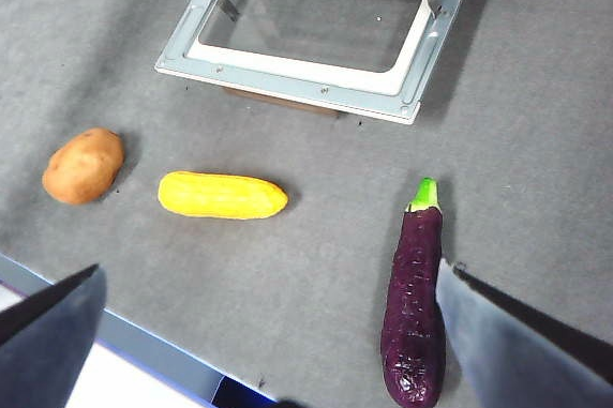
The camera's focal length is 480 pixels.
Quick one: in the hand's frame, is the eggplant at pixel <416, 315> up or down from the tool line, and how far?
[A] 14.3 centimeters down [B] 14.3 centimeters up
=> [A] 14.3 centimeters down
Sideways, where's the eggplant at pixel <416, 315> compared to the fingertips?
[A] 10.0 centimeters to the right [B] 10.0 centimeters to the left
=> [A] 10.0 centimeters to the right
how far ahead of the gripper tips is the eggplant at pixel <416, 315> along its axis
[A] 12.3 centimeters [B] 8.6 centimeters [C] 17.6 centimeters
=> [C] 17.6 centimeters
